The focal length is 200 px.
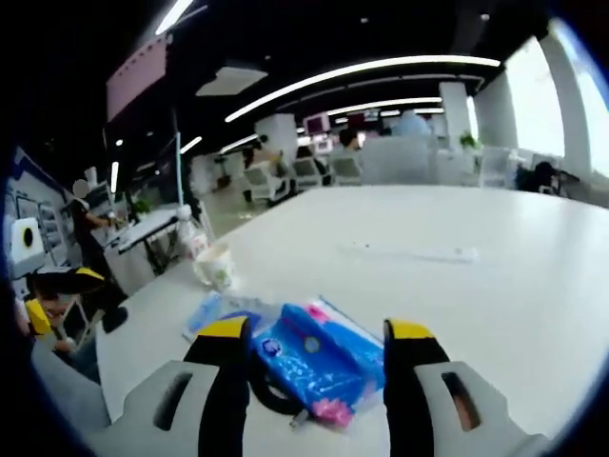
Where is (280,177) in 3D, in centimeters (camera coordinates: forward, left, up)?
(304.8, 52.3, 85.3)

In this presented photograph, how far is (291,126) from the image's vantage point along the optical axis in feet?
17.31

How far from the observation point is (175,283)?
16.62 inches

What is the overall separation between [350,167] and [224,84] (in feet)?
8.18

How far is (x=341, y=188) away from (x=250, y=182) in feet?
7.29

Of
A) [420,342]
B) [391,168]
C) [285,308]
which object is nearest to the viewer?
[420,342]

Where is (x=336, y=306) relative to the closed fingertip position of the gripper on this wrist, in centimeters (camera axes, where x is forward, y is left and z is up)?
(15.7, -2.2, -5.4)

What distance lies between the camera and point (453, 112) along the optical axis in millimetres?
3358

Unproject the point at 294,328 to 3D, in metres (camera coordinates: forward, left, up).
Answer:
(0.188, 0.020, -0.098)

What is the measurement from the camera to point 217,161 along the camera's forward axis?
16.270ft

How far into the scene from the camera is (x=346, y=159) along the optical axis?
2.20 meters

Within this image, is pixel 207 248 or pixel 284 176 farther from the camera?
pixel 284 176

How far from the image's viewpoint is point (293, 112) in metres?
5.33

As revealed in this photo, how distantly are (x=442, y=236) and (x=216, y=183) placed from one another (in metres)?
5.65

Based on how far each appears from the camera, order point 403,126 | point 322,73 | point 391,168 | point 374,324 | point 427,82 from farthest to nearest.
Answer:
point 427,82 → point 322,73 → point 403,126 → point 391,168 → point 374,324

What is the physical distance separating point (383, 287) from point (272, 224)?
480mm

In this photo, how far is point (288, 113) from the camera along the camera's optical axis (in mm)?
5195

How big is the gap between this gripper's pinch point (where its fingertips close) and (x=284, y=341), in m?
0.09

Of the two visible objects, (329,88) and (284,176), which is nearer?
(284,176)

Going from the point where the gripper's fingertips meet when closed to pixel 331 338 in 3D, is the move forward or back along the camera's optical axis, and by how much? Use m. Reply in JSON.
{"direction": "forward", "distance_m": 0.043}

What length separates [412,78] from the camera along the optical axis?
3.44 meters

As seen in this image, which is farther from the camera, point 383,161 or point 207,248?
point 383,161

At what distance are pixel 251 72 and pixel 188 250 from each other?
323.6cm

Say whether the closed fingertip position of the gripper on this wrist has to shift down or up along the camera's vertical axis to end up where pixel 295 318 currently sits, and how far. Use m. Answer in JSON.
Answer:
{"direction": "down", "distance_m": 0.029}

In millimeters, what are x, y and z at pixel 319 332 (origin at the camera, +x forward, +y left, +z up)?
(177, -5, -96)

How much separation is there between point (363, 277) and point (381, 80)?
5317 millimetres

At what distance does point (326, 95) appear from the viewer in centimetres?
476.8
